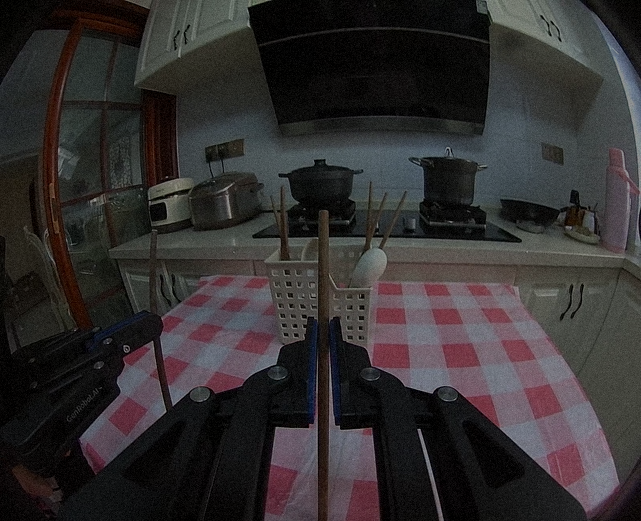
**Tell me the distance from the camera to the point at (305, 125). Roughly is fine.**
950 mm

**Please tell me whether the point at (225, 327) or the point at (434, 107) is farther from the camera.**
the point at (434, 107)

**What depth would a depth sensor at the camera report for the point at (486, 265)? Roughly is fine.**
524 mm

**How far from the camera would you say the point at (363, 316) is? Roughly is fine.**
347 mm

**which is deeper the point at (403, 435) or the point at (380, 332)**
the point at (380, 332)

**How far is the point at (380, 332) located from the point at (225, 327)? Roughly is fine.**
292 mm

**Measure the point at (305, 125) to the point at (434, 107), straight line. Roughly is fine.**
558 mm

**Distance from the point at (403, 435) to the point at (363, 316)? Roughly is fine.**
299 mm

